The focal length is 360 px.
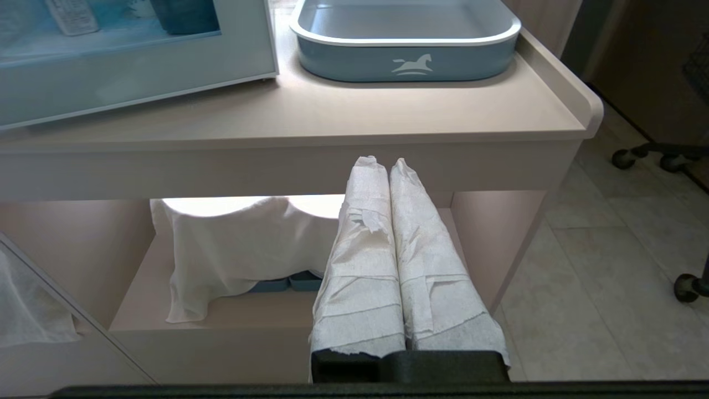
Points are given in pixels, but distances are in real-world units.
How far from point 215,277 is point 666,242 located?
1.588 m

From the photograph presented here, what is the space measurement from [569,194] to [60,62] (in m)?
1.658

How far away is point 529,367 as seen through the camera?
1065 mm

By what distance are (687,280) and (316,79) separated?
139.7cm

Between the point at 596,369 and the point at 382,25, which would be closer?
the point at 382,25

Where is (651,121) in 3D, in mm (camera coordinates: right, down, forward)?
(1434, -395, 1753)

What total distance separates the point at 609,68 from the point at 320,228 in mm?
2075

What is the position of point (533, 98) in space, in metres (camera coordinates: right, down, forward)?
(0.232, -0.137, 0.475)

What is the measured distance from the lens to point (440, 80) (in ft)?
1.688

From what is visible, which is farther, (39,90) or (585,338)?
(585,338)

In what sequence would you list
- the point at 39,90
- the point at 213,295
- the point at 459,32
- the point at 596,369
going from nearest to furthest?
1. the point at 39,90
2. the point at 459,32
3. the point at 213,295
4. the point at 596,369

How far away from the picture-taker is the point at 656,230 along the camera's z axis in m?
1.399

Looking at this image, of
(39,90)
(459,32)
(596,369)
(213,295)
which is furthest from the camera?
(596,369)

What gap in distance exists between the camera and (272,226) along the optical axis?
27.61 inches

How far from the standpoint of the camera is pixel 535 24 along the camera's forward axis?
0.984 metres

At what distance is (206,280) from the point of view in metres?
0.769

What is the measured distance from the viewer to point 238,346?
2.708ft

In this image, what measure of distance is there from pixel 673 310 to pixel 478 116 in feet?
4.124

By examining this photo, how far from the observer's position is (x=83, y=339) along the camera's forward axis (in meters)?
0.778

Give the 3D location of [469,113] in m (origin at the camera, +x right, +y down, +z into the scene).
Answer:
(0.142, -0.112, 0.454)

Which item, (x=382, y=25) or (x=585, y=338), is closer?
(x=382, y=25)

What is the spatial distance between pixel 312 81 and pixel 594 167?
158.0 centimetres

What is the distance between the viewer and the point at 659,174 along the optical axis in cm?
159.0
